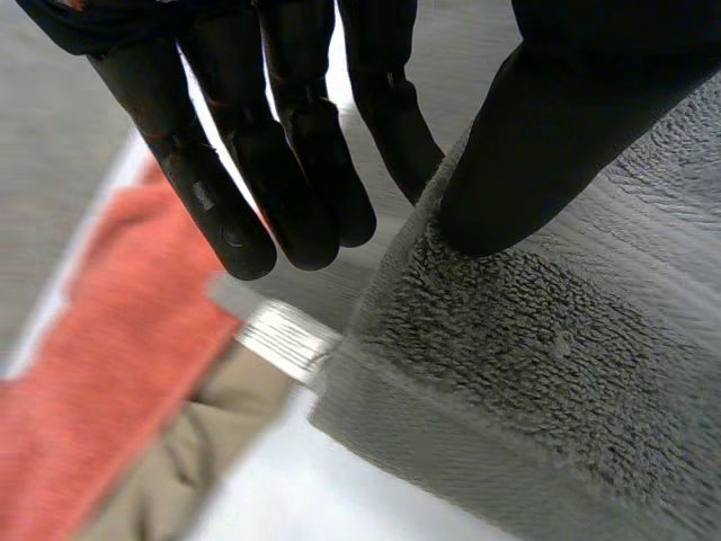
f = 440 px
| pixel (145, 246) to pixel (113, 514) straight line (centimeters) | 17 |
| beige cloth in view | Y |
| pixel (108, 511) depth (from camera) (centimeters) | 26 |
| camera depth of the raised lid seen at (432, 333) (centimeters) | no raised lid in view |
